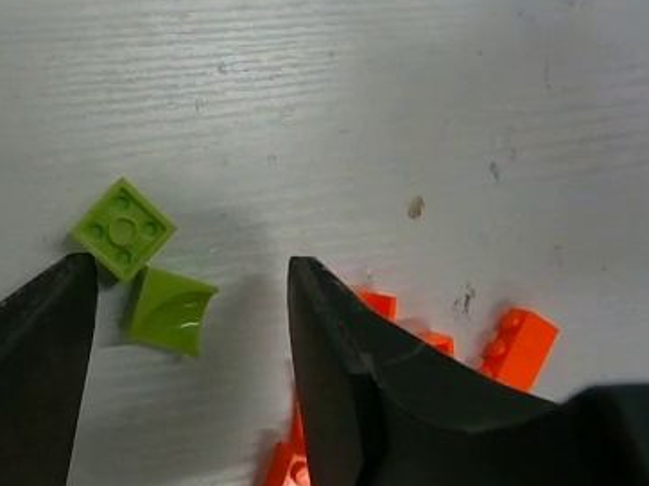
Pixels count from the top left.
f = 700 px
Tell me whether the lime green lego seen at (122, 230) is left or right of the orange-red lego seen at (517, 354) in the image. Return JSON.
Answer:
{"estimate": "left"}
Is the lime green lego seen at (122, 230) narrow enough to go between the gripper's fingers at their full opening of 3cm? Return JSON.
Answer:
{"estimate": true}
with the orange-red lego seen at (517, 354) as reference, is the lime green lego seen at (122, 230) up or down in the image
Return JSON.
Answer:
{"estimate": "up"}
